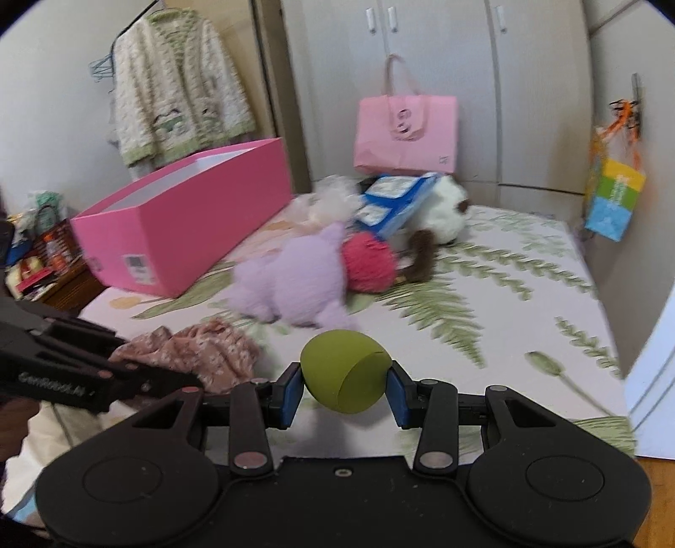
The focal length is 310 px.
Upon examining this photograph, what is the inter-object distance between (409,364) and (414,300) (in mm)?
71

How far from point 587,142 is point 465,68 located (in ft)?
1.567

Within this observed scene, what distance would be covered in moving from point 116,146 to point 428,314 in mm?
1733

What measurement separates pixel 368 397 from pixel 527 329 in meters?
0.155

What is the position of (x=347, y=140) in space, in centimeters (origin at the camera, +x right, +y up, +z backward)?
(1.8, 56.6, -102.2)

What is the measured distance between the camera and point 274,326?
252mm

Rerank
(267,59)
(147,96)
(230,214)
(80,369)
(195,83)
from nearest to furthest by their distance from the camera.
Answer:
(80,369), (230,214), (147,96), (195,83), (267,59)

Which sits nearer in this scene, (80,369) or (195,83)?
(80,369)

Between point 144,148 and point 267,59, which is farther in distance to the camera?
point 267,59

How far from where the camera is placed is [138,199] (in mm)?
414

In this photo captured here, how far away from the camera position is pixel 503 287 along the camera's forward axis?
0.255m

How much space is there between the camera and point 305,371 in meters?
0.132

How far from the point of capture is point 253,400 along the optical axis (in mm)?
87

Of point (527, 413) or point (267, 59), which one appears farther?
point (267, 59)

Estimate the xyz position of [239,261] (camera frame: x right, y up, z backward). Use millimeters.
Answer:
(-121, 45, -355)

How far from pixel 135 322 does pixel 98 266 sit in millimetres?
147

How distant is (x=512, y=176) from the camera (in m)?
0.897

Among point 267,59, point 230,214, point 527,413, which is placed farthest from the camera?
point 267,59

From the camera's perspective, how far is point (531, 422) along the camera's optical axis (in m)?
0.074

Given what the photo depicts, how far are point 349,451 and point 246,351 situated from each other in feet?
0.286

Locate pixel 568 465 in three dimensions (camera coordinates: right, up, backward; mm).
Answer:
(47, -35, -46)

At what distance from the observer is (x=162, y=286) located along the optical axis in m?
0.293

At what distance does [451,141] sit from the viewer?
79.0 cm
